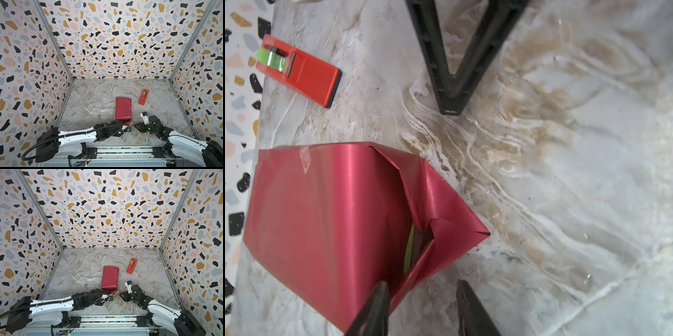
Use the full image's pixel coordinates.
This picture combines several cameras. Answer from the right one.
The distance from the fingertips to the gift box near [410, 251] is 98mm.
